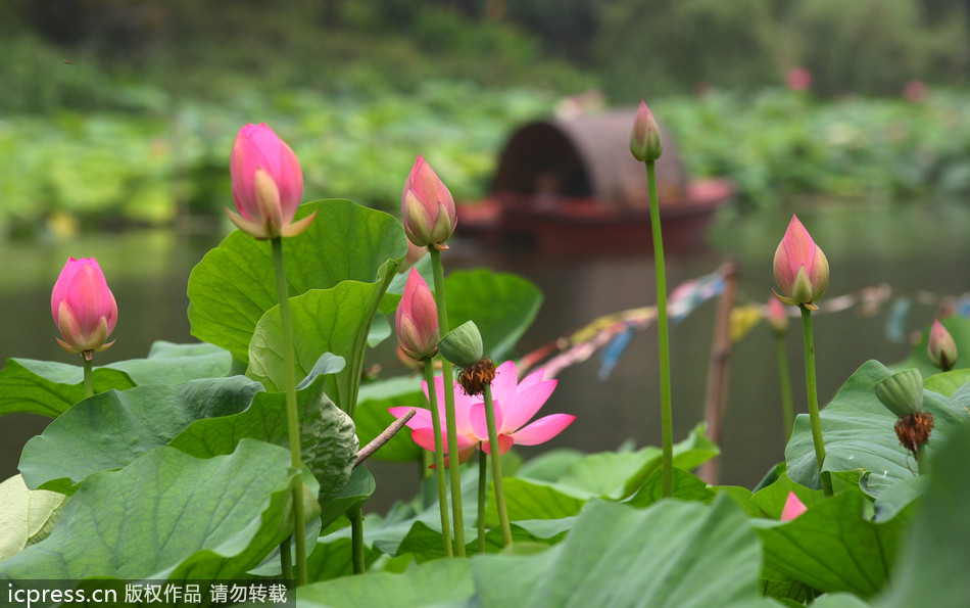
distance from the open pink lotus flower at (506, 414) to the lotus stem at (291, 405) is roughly forty-two centimetres
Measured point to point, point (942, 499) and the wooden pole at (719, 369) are two hundred fourteen centimetres apart.
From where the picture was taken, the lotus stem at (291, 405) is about one hundred ninety-one centimetres away.
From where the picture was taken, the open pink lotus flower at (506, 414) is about two hundred twenty-two centimetres away.
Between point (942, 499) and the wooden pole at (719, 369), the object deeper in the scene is the wooden pole at (719, 369).
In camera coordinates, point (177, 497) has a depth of two hundred three centimetres.
